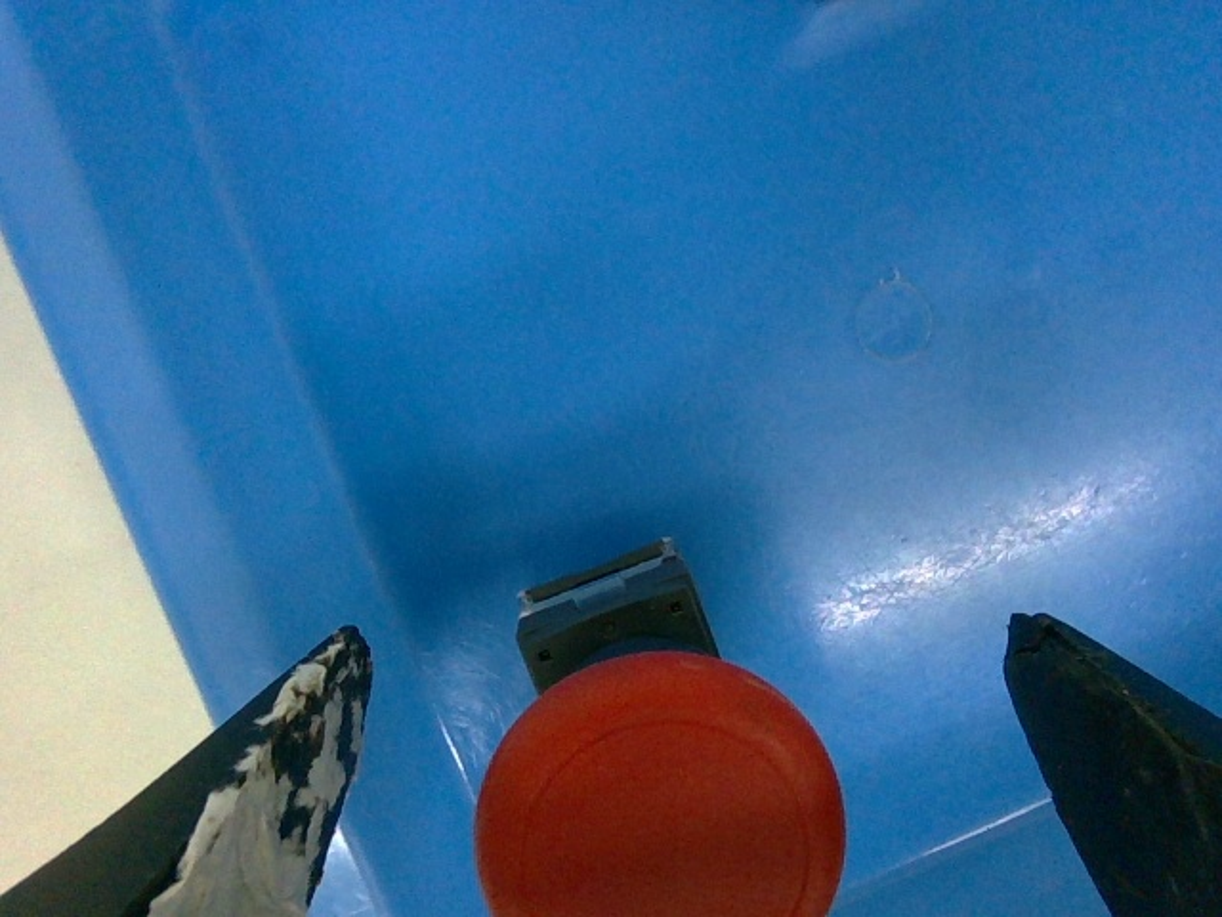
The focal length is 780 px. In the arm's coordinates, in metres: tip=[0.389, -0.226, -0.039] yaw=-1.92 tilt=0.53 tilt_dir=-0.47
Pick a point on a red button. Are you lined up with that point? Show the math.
Red button: pixel (659, 784)
Spot straight below the gripper: (695, 653)
Offset right in the picture ~ -0.008 m
Offset up in the picture ~ -0.008 m
Picture right, in the arm's axes = (cos(yaw), sin(yaw)) = (cos(-1.92), sin(-1.92)) = (-0.342, -0.940)
Picture up, in the arm's axes = (-sin(yaw), cos(yaw)) = (0.940, -0.342)
Move = offset right * picture right + offset up * picture up = -0.008 * (-0.342, -0.940) + (-0.008) * (0.940, -0.342) = (-0.005, 0.010) m
Goal = tip + move = (0.389, -0.226) + (-0.005, 0.010) = (0.384, -0.216) m
Distance to move = sqrt((-0.005)**2 + 0.010**2) = 0.011 m
Lined up (within 0.02 m)? 0.011 < 0.02, so yes
